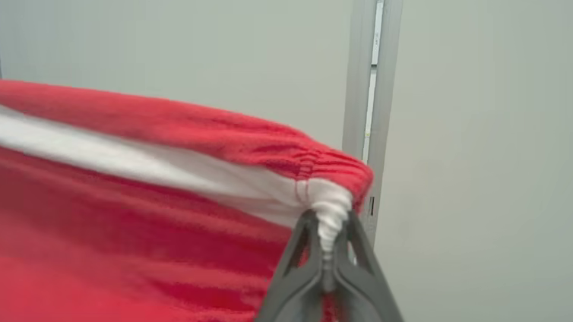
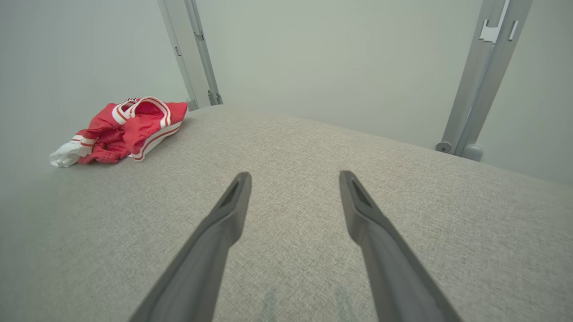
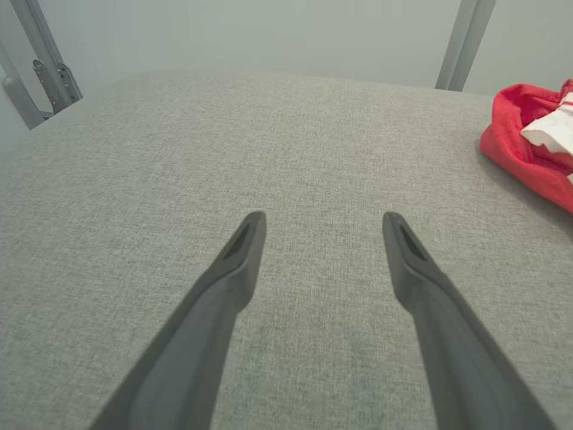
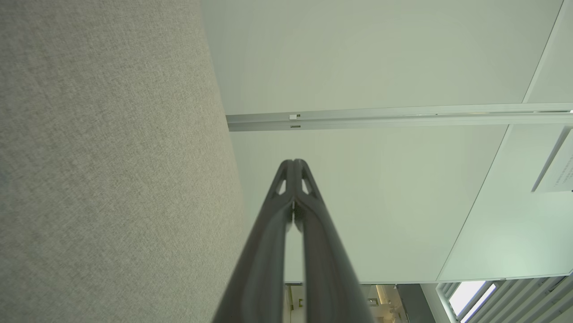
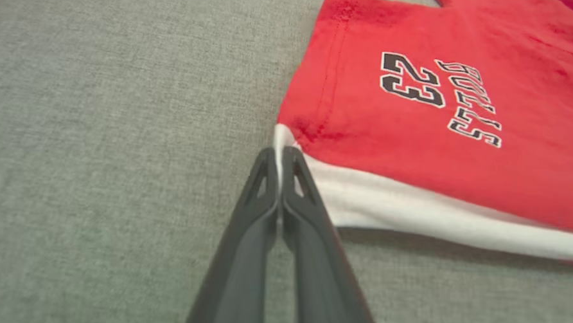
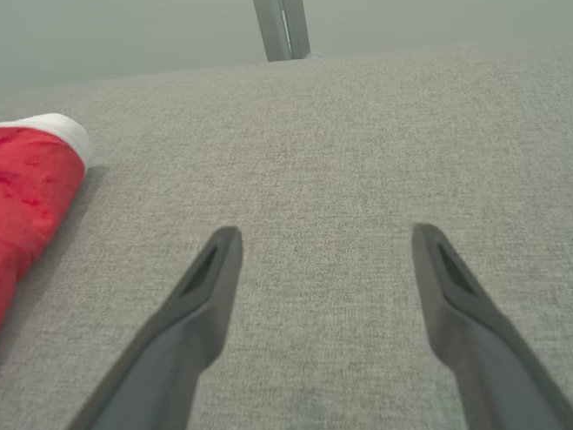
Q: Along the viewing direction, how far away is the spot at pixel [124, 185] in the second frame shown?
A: 11.5 inches
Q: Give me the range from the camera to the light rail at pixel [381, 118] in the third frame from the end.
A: 28.5 inches
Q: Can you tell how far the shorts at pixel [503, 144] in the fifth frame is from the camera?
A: 6.1 inches
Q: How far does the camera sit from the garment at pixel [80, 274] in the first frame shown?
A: 6.4 inches
